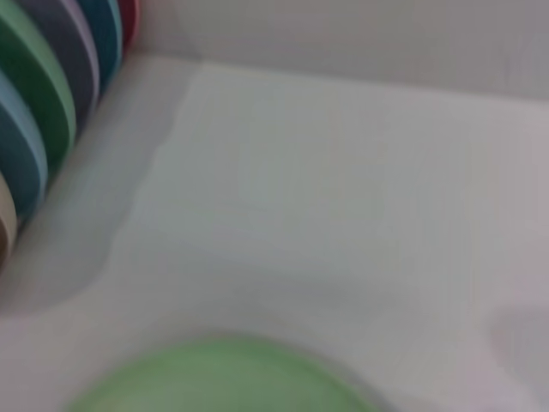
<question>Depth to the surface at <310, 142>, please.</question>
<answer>Estimated at 36.3 centimetres.</answer>
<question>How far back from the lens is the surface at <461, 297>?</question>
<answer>Depth: 28.2 centimetres.</answer>
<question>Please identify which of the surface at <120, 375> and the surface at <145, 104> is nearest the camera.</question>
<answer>The surface at <120, 375> is in front.</answer>
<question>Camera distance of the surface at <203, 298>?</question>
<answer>Looks like 30.4 centimetres.</answer>
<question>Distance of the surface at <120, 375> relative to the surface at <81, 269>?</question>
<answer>About 7.9 centimetres apart.</answer>
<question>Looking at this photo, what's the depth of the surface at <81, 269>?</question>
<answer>Maybe 32.7 centimetres.</answer>
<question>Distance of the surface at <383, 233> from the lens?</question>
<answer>Approximately 31.2 centimetres.</answer>
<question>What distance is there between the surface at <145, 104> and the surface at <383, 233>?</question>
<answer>Around 21.7 centimetres.</answer>
